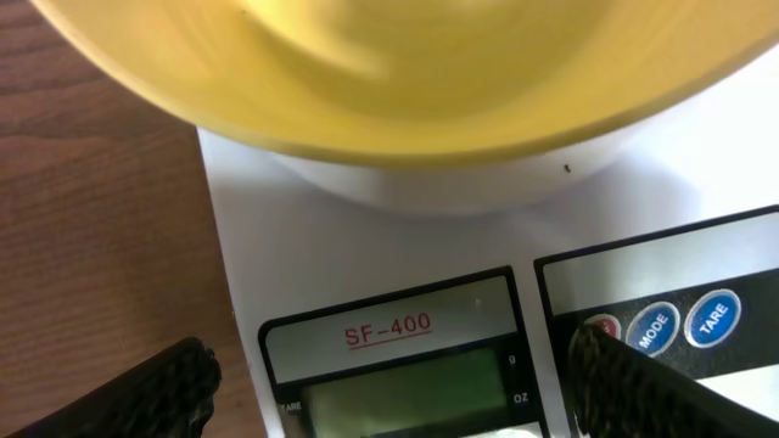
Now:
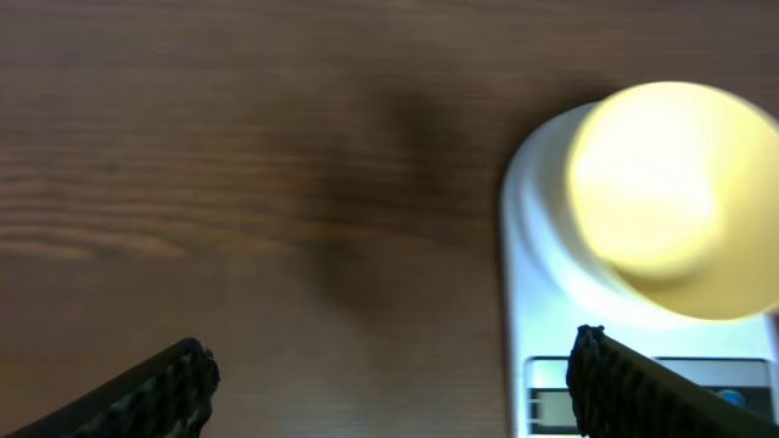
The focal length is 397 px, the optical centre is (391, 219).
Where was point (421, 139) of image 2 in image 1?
out of view
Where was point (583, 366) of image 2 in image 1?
on the gripper
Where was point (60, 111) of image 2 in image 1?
out of view
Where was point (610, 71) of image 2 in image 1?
out of view
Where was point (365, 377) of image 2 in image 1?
[35, 407]
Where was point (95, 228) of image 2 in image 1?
out of view
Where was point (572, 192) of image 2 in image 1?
out of view
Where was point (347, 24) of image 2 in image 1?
out of view
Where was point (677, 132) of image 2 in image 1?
out of view
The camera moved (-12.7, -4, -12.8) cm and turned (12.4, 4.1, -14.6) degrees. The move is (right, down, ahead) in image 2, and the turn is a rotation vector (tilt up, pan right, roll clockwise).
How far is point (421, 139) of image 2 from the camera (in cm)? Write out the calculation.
Match in image 1: out of view, so can't triangulate
Estimated depth ≈ 28.0 cm
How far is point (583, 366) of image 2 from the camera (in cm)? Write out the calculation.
Match in image 1: it moves with the camera, so can't triangulate
Estimated depth ≈ 8.9 cm
